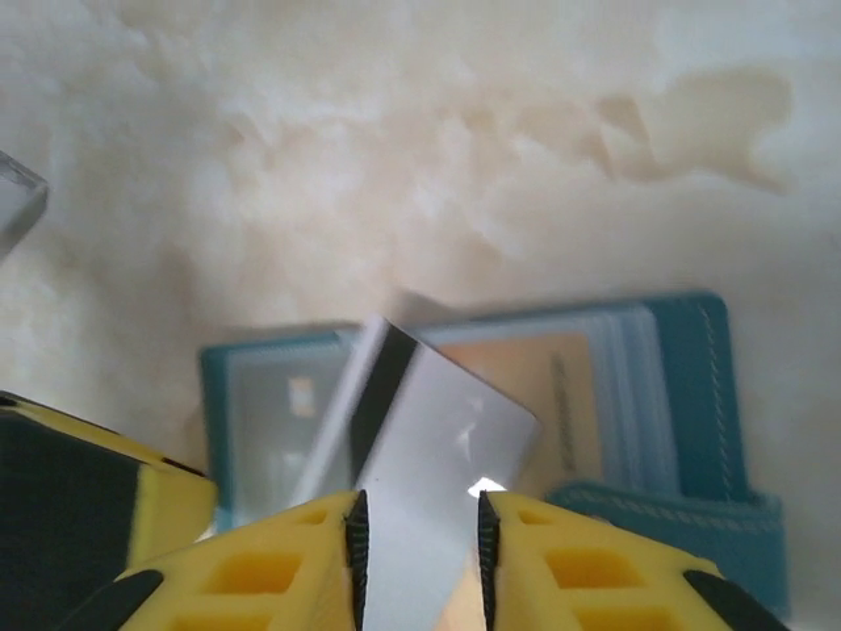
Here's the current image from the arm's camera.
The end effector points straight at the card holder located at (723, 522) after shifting 6.3 centimeters right and 1.3 centimeters down.
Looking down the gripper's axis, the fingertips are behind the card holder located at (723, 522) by 1.0 centimeters.
